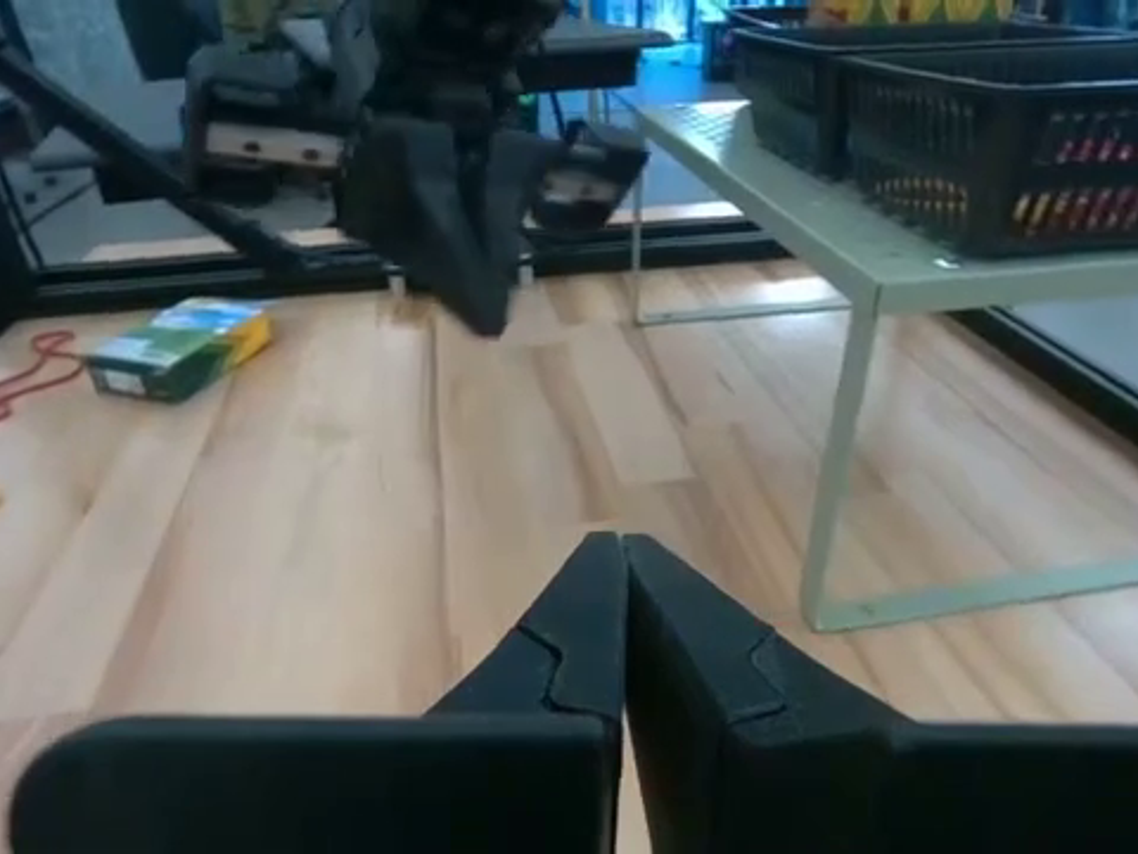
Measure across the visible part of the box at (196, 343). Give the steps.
True span ≈ 11.7 cm
Endpoints: (103, 392), (263, 309)
Apparent span = √((263 - 103)² + (392 - 309)²) = 180 px
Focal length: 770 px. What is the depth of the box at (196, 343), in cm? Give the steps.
Depth = focal length × true span / apparent span = 770 × 11.7 / 180 = 50.0 cm
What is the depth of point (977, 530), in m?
0.371
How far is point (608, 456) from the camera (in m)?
0.431
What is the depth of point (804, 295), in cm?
62.0
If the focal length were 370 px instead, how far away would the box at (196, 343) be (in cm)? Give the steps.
Depth = focal length × true span / apparent span = 370 × 11.7 / 180 = 24.1 cm
